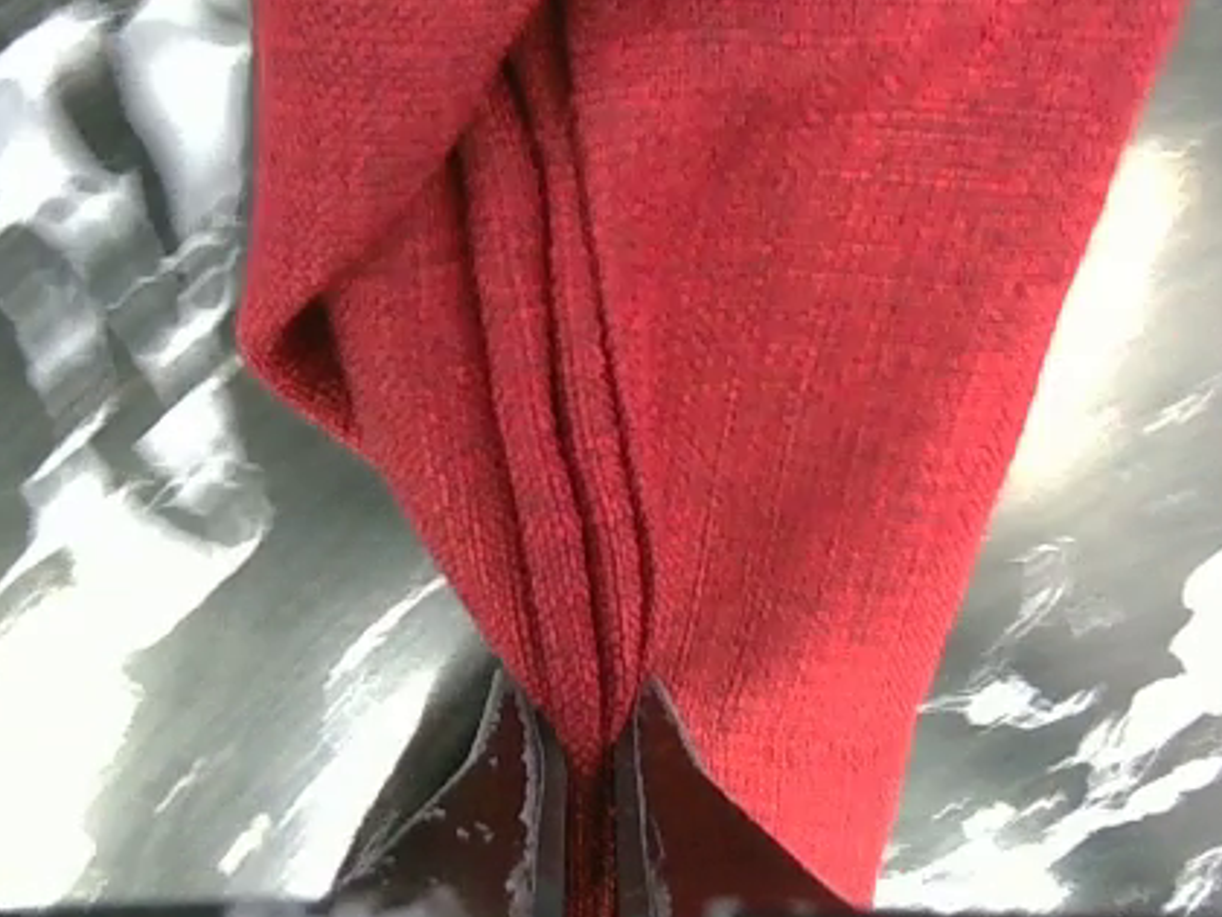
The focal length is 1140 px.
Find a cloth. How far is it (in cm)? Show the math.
Pixel: (685, 164)
Endpoints: (247, 357), (1036, 372)
Span in pixels = √((1036 - 247)² + (372 - 357)²) = 789 px
Actual span ≈ 9.3 cm
Distance from the camera = focal length · actual span / span in pixels = 1140 · 9.3 / 789 = 13.4 cm
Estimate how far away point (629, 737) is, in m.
0.117
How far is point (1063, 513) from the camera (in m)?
0.155
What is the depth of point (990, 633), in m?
0.166
